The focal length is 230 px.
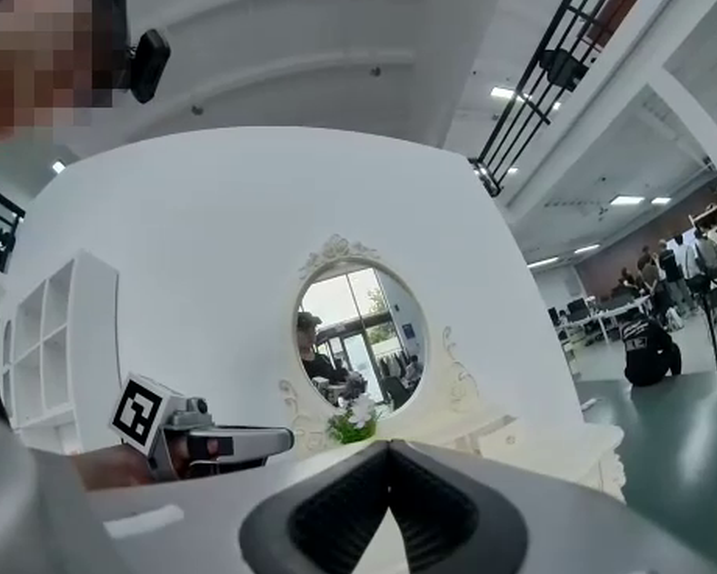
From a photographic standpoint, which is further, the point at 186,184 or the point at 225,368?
the point at 186,184

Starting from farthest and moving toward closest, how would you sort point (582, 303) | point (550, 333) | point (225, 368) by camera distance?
point (582, 303) → point (550, 333) → point (225, 368)

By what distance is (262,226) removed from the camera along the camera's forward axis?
3.061 ft

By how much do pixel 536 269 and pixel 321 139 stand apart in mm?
5633

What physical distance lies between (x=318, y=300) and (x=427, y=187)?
2.386 ft

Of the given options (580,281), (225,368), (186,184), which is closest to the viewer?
(225,368)

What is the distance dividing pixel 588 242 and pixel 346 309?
264.93 inches

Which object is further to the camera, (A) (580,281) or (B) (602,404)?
(A) (580,281)

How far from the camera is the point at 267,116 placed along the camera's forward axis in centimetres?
332.8

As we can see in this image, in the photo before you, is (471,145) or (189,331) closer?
(189,331)

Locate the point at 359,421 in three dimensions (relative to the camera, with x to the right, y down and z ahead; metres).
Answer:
(-0.005, 0.375, 0.593)

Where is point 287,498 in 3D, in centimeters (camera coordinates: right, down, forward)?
(-2.5, 6.5, 5.6)

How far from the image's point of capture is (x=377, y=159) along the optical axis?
1126 millimetres

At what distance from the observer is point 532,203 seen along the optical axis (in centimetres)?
255.2

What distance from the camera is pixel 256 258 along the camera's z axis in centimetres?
87.7

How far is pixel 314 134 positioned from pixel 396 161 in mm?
472

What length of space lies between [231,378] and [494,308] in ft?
3.275

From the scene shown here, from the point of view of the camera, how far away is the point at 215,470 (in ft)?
0.634

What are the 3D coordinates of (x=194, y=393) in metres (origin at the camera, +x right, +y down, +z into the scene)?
(-0.559, 0.332, 0.665)

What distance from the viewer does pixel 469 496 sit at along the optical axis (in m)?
0.049

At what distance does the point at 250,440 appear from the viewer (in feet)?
0.675

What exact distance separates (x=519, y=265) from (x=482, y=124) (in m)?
5.019

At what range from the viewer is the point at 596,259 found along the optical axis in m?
4.026
